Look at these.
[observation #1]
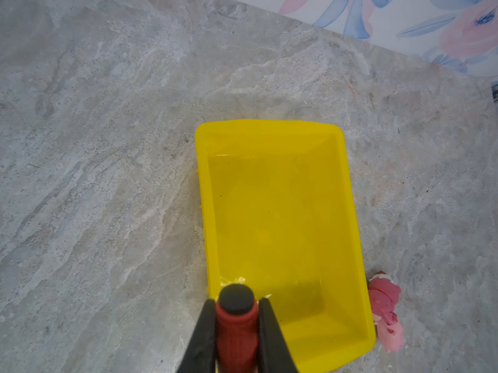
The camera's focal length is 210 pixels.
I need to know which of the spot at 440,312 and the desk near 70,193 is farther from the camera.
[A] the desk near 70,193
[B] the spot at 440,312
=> B
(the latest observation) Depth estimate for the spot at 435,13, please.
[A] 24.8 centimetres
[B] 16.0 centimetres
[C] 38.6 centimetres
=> C
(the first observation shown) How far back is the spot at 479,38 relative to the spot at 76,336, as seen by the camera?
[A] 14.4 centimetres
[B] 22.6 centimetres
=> B
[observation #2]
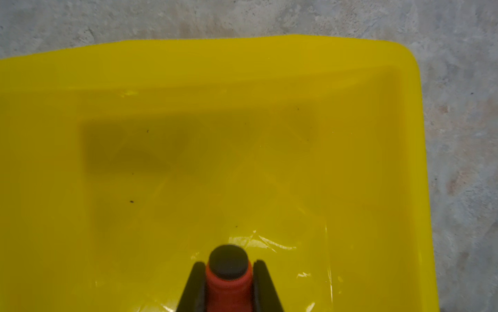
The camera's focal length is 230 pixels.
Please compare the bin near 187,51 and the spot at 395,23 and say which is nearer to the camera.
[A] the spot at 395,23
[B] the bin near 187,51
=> B
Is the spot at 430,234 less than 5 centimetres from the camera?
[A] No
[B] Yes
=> A
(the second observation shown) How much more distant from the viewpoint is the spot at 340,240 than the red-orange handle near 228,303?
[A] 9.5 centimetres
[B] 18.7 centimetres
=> A
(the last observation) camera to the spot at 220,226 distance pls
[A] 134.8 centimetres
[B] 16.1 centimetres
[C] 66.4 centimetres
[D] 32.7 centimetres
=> B
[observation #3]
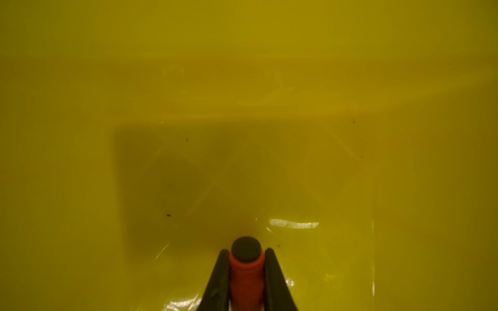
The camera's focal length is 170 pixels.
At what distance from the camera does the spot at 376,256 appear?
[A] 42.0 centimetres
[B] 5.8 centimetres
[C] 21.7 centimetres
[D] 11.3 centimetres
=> D
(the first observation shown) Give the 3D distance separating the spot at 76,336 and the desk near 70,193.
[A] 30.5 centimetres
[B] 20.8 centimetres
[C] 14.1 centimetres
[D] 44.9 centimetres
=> C
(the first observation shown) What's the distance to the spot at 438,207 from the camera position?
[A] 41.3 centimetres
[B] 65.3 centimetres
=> A
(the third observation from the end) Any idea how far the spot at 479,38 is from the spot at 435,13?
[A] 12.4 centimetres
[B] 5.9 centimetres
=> A
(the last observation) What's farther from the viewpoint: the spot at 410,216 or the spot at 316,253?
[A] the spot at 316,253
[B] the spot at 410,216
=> A
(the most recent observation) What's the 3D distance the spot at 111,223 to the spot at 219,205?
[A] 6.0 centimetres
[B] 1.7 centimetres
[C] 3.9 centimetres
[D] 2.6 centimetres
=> A
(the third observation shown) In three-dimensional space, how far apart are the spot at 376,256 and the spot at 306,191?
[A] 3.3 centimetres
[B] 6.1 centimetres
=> B
